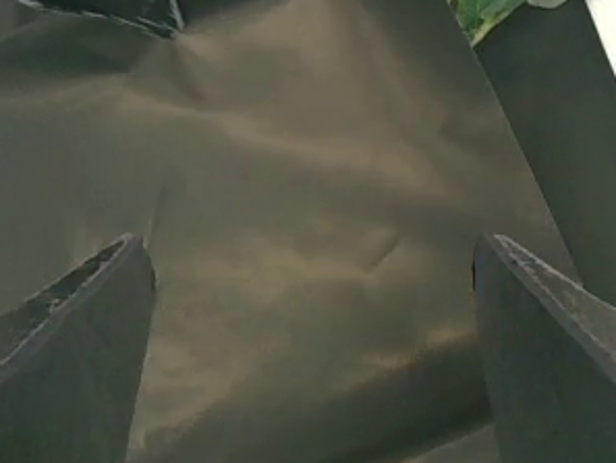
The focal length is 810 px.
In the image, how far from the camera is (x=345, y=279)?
385 millimetres

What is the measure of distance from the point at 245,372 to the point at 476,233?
0.126 metres

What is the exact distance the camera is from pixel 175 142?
0.427 m

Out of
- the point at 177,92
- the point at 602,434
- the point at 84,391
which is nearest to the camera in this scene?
the point at 602,434

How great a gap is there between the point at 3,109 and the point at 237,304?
0.188 meters

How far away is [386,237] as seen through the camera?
38.4 centimetres

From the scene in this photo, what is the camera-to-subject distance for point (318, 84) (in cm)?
40.7

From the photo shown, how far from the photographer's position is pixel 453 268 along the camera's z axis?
373 millimetres

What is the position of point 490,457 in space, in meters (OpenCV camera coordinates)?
(0.079, 0.097, 0.357)

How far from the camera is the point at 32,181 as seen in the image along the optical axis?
0.447 meters

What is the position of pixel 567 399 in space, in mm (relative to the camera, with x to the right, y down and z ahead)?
(31, 20, 97)

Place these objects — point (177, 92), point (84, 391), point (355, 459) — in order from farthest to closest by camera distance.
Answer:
1. point (177, 92)
2. point (355, 459)
3. point (84, 391)

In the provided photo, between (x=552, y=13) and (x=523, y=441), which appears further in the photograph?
(x=552, y=13)

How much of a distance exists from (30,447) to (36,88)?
40.5cm

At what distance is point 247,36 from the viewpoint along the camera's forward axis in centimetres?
42.7

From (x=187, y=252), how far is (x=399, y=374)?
122mm

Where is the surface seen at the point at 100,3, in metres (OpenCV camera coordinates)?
(-0.087, -0.095, 0.332)

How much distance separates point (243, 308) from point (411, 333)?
0.269 ft

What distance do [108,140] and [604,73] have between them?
257mm

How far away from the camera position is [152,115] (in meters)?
0.434

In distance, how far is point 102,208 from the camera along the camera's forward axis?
1.413ft

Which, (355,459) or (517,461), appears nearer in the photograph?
(517,461)

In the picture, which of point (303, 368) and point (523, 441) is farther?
point (303, 368)
